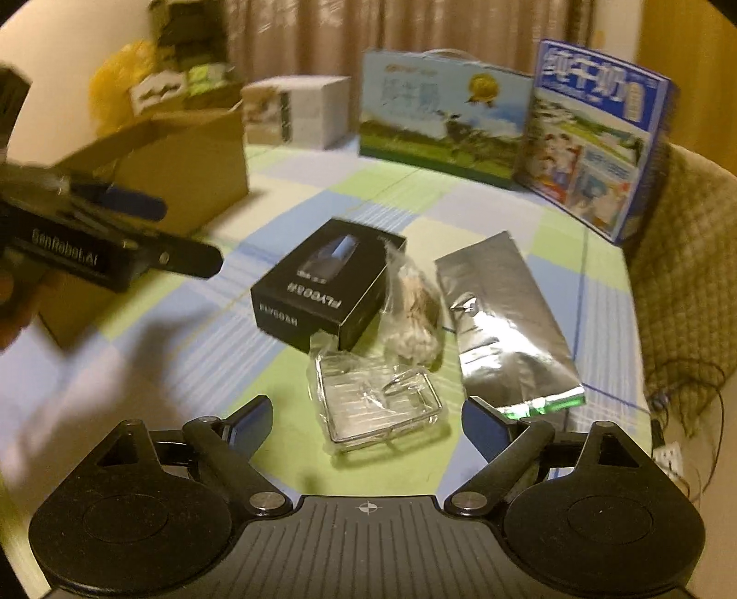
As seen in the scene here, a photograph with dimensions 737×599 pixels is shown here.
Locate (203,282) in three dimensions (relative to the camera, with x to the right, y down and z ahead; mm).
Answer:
(-158, -35, 305)

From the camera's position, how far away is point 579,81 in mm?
348

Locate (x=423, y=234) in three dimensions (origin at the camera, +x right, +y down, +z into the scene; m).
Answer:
(0.064, -0.097, 0.386)

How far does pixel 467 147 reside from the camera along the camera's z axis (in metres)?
0.491

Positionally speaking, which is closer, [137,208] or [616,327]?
[137,208]

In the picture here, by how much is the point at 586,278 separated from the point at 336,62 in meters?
1.553

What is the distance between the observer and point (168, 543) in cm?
4.0

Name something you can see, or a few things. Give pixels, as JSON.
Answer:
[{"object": "clear plastic case", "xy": [380, 410]}]

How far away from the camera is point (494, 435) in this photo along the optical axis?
0.323 feet

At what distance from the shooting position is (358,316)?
239 millimetres

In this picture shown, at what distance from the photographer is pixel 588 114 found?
1.192ft

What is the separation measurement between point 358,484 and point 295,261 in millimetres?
169

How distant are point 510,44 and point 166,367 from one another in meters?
1.478

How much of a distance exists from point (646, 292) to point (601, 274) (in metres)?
0.259

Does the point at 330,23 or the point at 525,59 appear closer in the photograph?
the point at 525,59

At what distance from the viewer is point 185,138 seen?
30.4 centimetres

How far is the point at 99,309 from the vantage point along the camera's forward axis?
0.877 ft

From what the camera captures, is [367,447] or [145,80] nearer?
[367,447]
